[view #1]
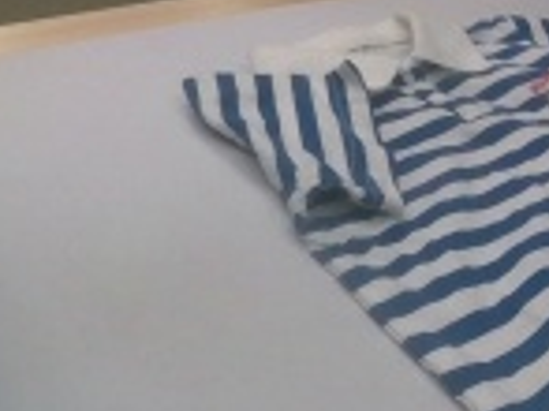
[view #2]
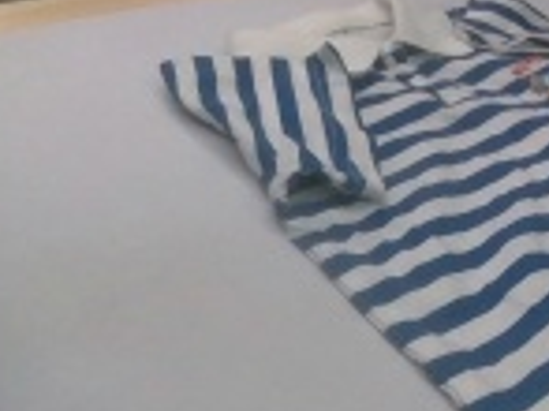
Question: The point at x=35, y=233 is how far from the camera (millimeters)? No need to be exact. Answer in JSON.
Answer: {"answer_mm": 294}

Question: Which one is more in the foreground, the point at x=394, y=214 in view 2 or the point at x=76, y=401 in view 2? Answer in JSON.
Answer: {"answer": "point at x=76, y=401 in view 2"}

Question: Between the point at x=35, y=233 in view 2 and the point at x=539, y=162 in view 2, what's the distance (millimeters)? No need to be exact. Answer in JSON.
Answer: {"answer_mm": 211}

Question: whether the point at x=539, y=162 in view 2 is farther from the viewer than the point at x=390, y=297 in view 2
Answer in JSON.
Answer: {"answer": true}

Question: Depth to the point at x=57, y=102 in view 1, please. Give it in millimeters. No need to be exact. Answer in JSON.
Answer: {"answer_mm": 401}

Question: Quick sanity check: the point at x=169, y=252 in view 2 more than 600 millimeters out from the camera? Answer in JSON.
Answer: {"answer": false}

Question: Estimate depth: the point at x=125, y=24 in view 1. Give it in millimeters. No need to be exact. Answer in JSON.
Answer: {"answer_mm": 556}

